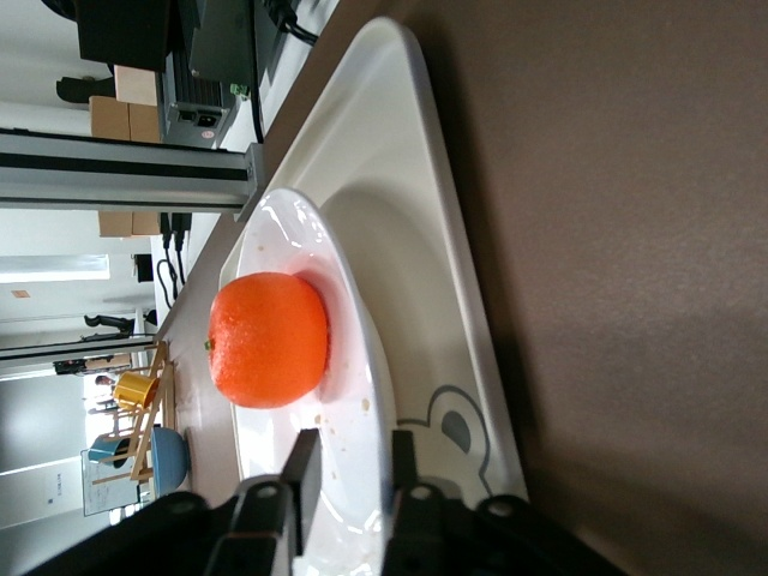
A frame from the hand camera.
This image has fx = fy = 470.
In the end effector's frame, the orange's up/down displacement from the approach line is 33 mm up.
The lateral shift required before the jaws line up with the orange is 46 mm to the left.
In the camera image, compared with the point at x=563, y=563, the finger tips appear higher.
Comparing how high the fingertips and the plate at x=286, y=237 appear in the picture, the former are lower.
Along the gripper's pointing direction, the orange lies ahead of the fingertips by 66 mm.
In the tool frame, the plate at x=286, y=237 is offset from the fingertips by 43 mm to the left, 78 mm up and 98 mm forward.
